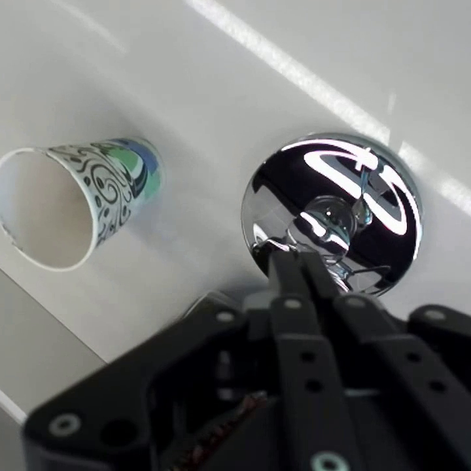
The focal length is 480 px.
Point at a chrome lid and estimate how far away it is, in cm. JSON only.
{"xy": [330, 203], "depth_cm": 33.9}
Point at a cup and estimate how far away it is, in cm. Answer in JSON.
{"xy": [56, 200], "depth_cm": 36.8}
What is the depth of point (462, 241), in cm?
32.3
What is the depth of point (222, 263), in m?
0.415
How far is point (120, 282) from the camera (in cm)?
47.6
